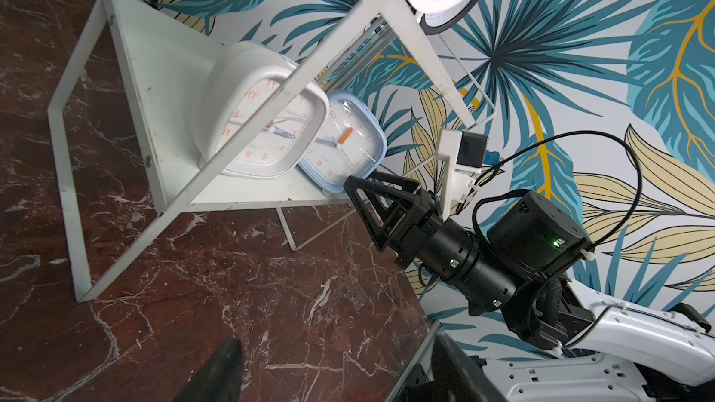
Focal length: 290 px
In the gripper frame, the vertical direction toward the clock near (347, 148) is down.
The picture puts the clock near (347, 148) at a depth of 33.1 centimeters.
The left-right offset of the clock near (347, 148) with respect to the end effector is 1.2 centimeters to the right.
